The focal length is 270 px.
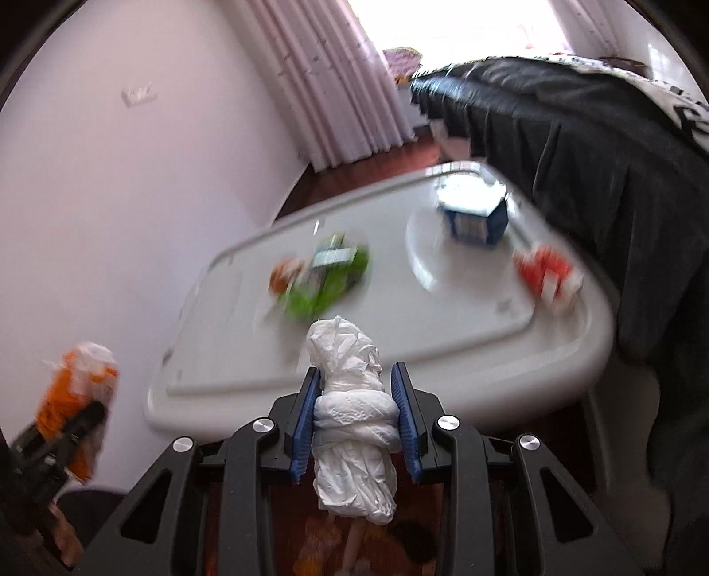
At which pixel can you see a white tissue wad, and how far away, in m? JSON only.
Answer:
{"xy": [355, 408], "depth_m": 0.093}

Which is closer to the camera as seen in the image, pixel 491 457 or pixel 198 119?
pixel 491 457

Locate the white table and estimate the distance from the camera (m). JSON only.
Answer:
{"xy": [443, 337], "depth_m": 0.238}

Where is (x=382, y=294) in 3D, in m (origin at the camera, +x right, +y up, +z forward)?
(0.029, 0.014, 0.310)

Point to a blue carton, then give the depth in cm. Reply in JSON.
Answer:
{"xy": [474, 217], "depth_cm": 26.9}

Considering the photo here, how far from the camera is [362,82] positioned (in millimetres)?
1411

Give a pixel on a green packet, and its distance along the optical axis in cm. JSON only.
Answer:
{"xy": [328, 277], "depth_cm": 33.4}

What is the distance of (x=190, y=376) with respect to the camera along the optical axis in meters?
0.346

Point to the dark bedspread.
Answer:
(598, 133)

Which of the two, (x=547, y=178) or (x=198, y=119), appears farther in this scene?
(x=198, y=119)

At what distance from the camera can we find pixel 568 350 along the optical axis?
0.565 feet

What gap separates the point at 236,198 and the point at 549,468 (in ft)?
4.382

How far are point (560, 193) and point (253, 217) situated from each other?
1.265 meters

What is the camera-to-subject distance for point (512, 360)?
0.642 feet

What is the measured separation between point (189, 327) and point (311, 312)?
0.947ft

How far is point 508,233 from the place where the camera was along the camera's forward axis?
0.294 meters

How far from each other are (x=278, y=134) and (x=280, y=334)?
1828 millimetres

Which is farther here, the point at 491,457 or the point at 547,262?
the point at 547,262

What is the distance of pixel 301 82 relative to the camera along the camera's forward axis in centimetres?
141.9

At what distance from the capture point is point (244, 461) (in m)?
0.058

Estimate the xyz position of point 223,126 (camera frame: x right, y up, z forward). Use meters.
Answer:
(-0.666, 0.905, 1.021)

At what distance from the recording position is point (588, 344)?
0.531 ft
